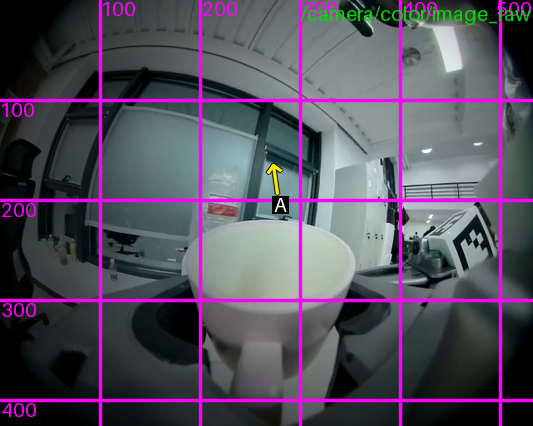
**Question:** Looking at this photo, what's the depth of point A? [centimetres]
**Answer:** about 140.7 cm

